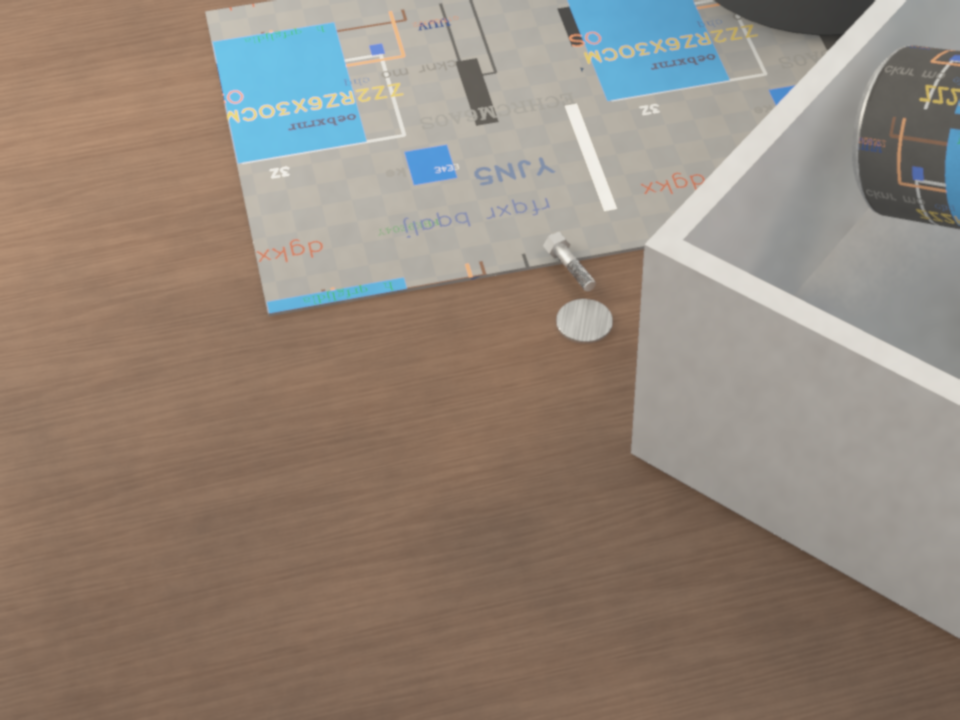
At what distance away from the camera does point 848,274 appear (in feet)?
2.723

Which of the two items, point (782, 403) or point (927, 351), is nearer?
point (782, 403)

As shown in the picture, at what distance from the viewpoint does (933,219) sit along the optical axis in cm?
73.1

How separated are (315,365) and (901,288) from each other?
0.249 meters

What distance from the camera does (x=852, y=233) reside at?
0.845m

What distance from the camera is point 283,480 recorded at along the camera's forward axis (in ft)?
2.531

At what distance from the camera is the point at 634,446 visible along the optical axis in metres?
0.770

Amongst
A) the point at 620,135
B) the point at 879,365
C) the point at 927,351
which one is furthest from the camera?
the point at 620,135

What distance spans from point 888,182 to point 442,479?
8.14 inches

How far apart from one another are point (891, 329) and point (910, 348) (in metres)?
0.012

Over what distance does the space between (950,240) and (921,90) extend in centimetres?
14.1

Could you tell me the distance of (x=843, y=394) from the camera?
0.667 metres

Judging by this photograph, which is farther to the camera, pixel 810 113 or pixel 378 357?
pixel 378 357

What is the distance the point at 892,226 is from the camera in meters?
0.848

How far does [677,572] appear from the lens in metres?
0.740

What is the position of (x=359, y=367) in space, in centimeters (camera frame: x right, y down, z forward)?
(-5.0, 0.3, 80.8)

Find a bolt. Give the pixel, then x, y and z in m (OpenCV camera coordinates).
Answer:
(568, 259), at (0.038, -0.043, 0.833)

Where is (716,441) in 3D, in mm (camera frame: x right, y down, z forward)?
(89, 31, 732)
